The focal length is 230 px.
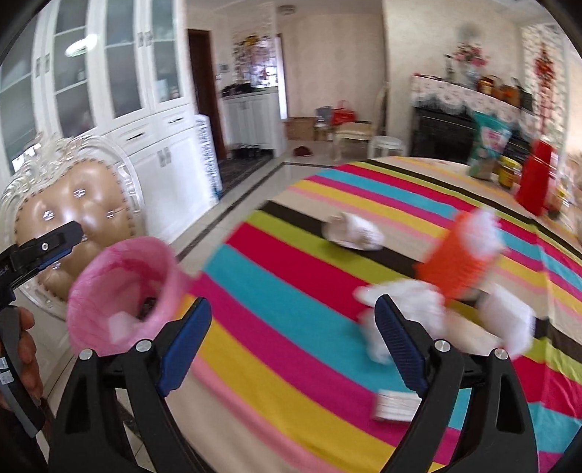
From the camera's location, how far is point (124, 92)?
36.93 inches

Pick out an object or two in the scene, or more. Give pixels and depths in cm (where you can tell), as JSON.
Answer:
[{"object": "striped tablecloth", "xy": [292, 328], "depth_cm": 25.6}, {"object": "pink bin", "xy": [122, 295], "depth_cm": 37.9}, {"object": "small paper slip", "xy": [397, 400], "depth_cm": 15.7}, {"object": "orange foam net", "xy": [454, 262]}, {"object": "separate wad", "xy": [353, 236], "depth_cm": 32.9}]

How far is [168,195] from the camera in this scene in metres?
1.566

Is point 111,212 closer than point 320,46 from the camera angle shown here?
Yes

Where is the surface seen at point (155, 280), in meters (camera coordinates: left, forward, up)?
(0.291, 0.418, -0.093)

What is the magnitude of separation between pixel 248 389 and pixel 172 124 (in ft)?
5.935

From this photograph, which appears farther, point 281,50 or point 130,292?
point 281,50

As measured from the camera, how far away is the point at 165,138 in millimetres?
1398

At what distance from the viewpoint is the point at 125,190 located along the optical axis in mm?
597

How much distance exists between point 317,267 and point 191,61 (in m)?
3.276

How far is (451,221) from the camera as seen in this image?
15.83 inches

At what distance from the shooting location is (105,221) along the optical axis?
0.512 m

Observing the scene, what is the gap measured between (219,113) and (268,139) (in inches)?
33.25

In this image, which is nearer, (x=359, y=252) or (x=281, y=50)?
(x=359, y=252)

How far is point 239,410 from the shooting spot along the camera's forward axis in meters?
0.175

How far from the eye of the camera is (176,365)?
0.069 m

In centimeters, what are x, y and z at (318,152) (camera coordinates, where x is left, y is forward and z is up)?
(-41.6, 323.8, 126.4)

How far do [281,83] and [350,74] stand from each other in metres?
1.244
